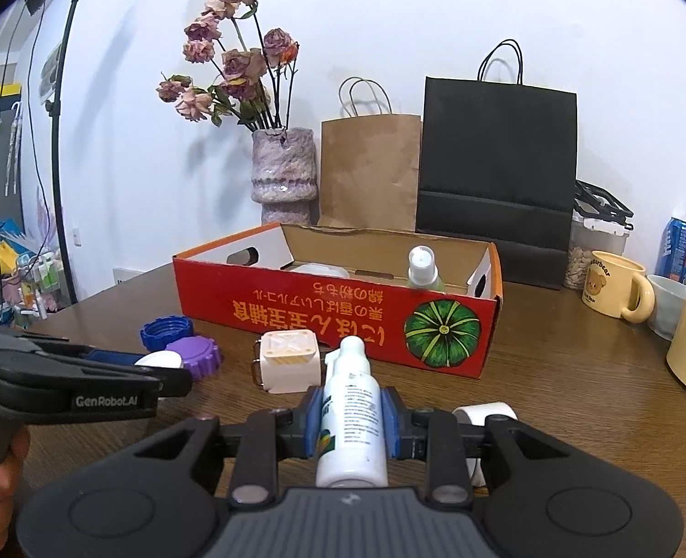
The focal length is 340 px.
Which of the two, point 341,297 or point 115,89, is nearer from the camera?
point 341,297

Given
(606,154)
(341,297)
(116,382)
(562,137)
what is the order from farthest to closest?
(606,154), (562,137), (341,297), (116,382)

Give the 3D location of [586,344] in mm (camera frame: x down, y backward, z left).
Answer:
(67, -305, -273)

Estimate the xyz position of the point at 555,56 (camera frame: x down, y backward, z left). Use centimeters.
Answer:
(-44.1, -44.9, -39.4)

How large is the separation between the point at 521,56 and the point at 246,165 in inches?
26.10

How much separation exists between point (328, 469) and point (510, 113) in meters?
0.547

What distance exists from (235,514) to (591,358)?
0.363 meters

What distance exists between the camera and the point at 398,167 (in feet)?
1.921

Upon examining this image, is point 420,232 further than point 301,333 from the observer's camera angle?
Yes

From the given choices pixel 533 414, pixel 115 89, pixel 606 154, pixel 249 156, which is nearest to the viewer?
pixel 533 414

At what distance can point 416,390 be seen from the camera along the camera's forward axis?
245mm

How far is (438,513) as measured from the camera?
4.6cm

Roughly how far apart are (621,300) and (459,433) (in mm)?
462

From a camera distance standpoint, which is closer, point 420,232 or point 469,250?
point 469,250

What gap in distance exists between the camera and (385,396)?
0.125m

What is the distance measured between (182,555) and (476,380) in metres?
0.262

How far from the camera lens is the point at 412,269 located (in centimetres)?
23.5

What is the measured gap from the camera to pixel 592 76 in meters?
0.430

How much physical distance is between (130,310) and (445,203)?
19.53 inches

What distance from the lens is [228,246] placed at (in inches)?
16.98

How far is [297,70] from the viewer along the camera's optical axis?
0.666 m

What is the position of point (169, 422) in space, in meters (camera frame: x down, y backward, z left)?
(0.097, -0.202, 0.123)

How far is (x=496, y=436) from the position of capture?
73 mm
